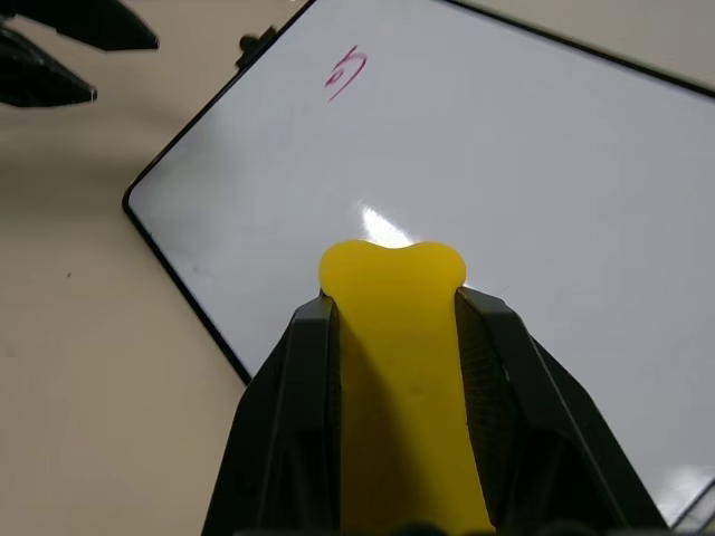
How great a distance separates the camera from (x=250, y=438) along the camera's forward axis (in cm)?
6.2

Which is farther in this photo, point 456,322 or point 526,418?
point 456,322

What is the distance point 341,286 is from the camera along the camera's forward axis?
0.099 meters

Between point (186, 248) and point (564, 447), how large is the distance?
7.93 inches

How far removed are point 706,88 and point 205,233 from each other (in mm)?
220

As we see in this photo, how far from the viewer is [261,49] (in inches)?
10.01

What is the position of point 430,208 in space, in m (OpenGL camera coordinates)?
(0.033, 0.025, -0.183)

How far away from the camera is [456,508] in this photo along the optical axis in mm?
81

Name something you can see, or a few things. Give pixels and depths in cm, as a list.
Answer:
- eraser (408, 381): 9.1 cm

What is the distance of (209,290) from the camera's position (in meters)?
0.210

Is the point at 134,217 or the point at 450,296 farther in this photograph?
the point at 134,217

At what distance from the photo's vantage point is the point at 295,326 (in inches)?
3.15

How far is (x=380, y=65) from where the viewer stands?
223 mm

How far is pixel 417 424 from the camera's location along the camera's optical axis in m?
0.088

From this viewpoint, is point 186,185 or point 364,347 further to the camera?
point 186,185

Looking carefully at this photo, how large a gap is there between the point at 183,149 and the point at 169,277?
0.259 ft

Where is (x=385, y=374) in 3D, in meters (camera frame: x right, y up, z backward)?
(0.007, -0.022, -0.091)

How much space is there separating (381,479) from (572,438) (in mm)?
39
